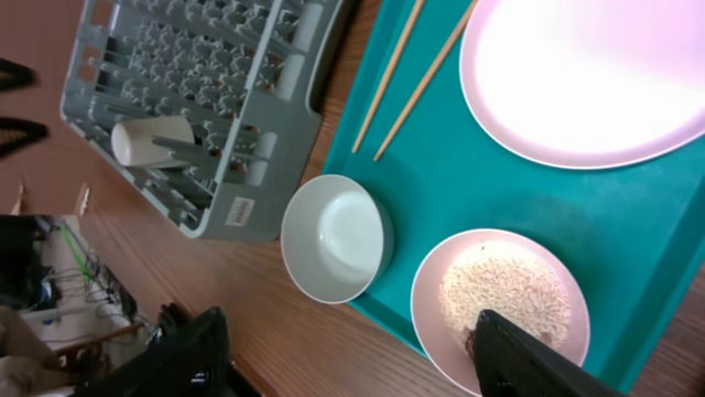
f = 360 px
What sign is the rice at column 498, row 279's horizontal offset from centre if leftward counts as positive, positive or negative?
Negative.
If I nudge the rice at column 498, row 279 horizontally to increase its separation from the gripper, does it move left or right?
Right.
